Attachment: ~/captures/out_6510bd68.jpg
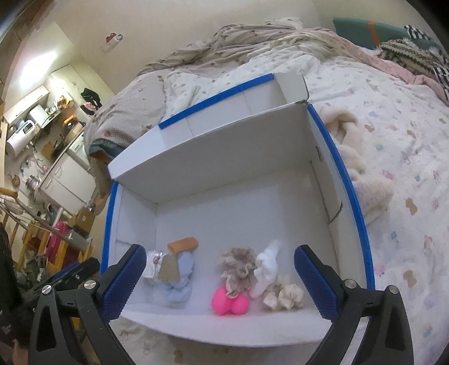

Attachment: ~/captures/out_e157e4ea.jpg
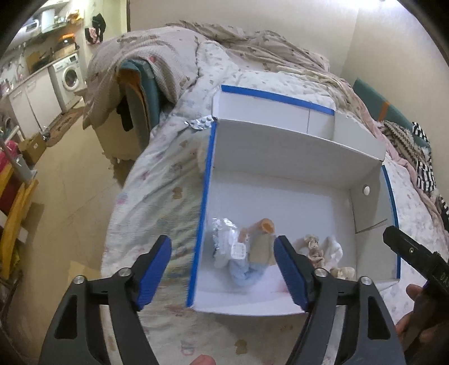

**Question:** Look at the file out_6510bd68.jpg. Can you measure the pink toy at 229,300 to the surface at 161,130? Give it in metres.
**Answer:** About 0.453 metres, straight-line.

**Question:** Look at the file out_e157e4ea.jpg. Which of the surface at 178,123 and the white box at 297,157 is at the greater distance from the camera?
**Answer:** The surface at 178,123 is the more distant one.

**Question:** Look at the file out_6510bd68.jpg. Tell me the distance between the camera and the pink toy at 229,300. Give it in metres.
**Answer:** It's roughly 0.191 metres from the lens.

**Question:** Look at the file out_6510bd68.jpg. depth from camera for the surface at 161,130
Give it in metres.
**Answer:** Approximately 0.474 metres.

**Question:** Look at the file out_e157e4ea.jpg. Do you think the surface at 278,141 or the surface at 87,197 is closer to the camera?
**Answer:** The surface at 278,141, it seems.

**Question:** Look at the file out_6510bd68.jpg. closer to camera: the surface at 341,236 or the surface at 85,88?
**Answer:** The surface at 341,236 is in front.

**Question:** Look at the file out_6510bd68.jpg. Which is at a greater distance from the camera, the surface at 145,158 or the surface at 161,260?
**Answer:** The surface at 145,158 is deeper.

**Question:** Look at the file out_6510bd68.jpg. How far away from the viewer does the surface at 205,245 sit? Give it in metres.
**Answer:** Depth: 0.285 metres.

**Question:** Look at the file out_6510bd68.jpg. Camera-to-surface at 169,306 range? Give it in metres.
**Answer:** The depth is 0.250 metres.

